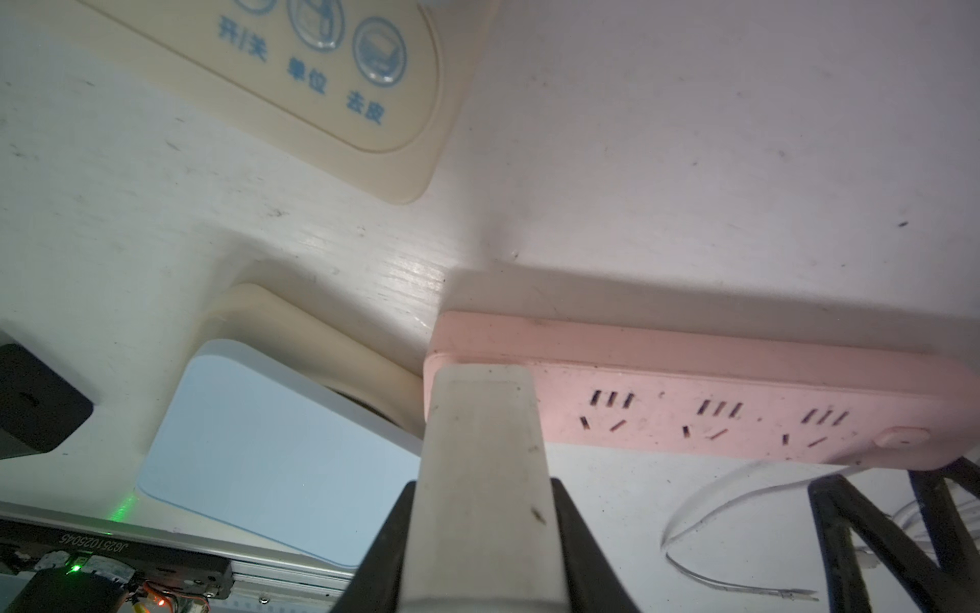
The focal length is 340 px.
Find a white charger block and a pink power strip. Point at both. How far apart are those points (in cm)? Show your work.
White charger block: at (270, 456), depth ≈ 14.7 cm
Pink power strip: at (648, 390), depth ≈ 13.0 cm
Offset in the image plane ≈ 15.6 cm
Depth offset = 14.7 − 13.0 = 1.7 cm
Distance = √(offset in the image plane² + depth offset²) = √(15.6² + 1.7²) = 15.7 cm
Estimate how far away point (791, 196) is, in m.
0.114
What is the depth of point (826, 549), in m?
0.146
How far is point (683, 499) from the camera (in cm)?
22.3
